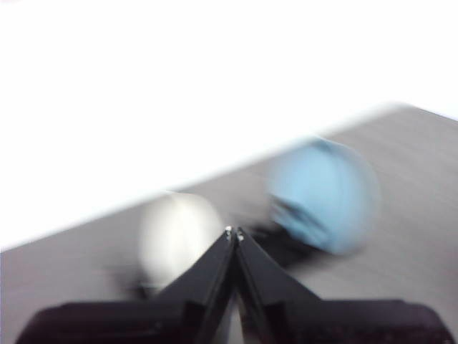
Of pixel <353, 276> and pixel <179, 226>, pixel <353, 276> is lower.
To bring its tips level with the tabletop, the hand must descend 0.39 m.
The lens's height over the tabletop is 0.48 m.
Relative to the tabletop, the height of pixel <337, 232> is 0.06 m.
